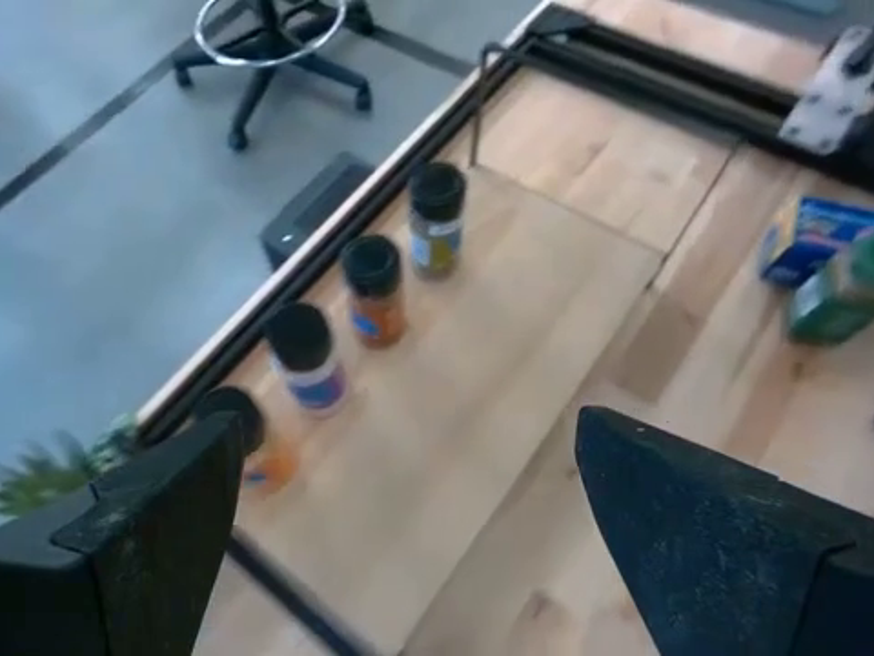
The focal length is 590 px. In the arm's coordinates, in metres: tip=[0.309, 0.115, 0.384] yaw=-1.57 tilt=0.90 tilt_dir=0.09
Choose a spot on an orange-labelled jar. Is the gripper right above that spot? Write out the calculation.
Orange-labelled jar: at (372, 261)
Spot straight below the gripper: (420, 618)
Error right in the picture ≈ -0.021 m
Error up in the picture ≈ 0.217 m
Picture right, in the arm's axes = (cos(yaw), sin(yaw)) = (cos(-1.57), sin(-1.57)) = (0.001, -1.000)
Picture up, in the arm's axes = (-sin(yaw), cos(yaw)) = (1.000, 0.001)
Move = error right × picture right + error up × picture up = -0.021 × (0.001, -1.000) + 0.217 × (1.000, 0.001) = (0.217, 0.021) m
Target = tip + move = (0.309, 0.115) + (0.217, 0.021) = (0.526, 0.136) m
Length of the move = √(0.217² + 0.021²) = 0.218 m
Lined up (within 0.02 m)? 0.218 ≥ 0.02, so no
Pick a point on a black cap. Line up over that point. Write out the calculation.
Black cap: at (299, 338)
Spot straight below the gripper: (420, 618)
Error right in the picture ≈ -0.069 m
Error up in the picture ≈ 0.156 m
Picture right, in the arm's axes = (cos(yaw), sin(yaw)) = (cos(-1.57), sin(-1.57)) = (0.001, -1.000)
Picture up, in the arm's axes = (-sin(yaw), cos(yaw)) = (1.000, 0.001)
Move = error right × picture right + error up × picture up = -0.069 × (0.001, -1.000) + 0.156 × (1.000, 0.001) = (0.156, 0.069) m
Target = tip + move = (0.309, 0.115) + (0.156, 0.069) = (0.465, 0.184) m
Length of the move = √(0.156² + 0.069²) = 0.171 m
Already lined up (within 0.02 m)? 0.171 ≥ 0.02, so no
